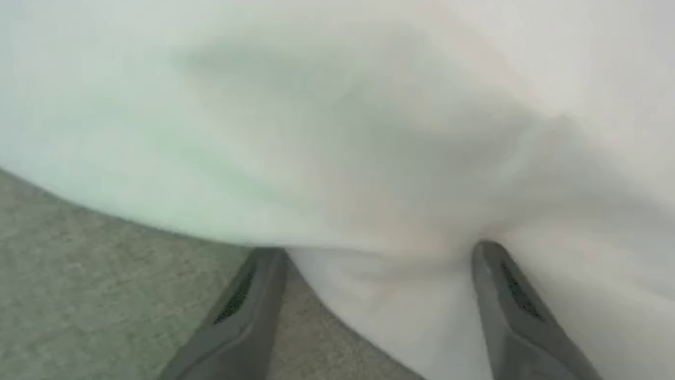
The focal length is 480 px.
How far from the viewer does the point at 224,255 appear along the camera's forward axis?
0.10m

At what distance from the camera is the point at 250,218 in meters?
0.10

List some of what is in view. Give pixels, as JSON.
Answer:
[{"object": "white garment", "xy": [458, 45]}]

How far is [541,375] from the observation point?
0.07m

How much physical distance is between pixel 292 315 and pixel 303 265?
0.01 metres

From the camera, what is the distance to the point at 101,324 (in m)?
0.09

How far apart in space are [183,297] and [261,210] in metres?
0.02

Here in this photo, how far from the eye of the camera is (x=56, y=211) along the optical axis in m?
0.10

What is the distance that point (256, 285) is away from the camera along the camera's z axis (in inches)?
3.49

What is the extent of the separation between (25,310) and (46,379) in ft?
0.04

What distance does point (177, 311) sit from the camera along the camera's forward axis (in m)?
0.09

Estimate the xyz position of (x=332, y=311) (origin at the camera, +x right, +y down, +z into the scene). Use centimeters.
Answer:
(-0.1, 2.5, 10.2)

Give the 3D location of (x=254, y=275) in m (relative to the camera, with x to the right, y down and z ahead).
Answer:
(-0.015, 0.016, 0.092)

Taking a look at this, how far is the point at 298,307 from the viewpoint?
101 mm
